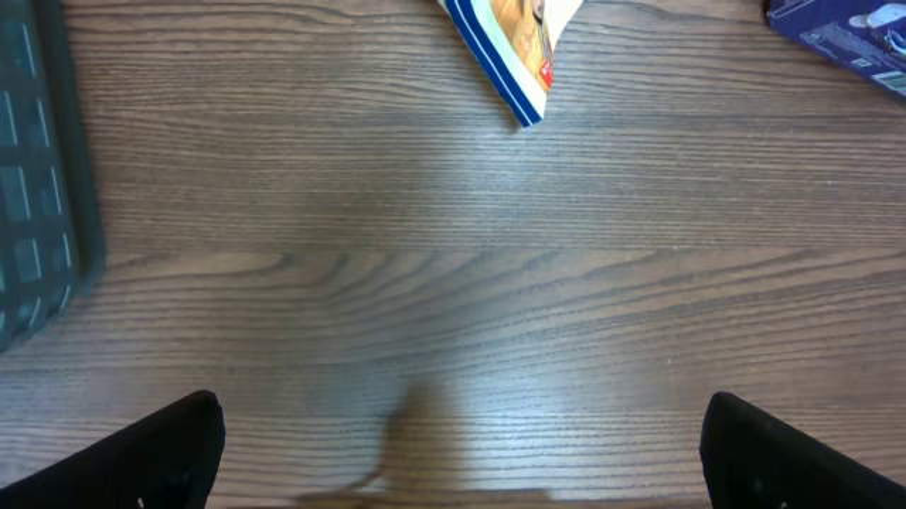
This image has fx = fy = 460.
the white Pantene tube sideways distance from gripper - Right by 0.029 metres
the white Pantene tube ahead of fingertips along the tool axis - 0.189 metres
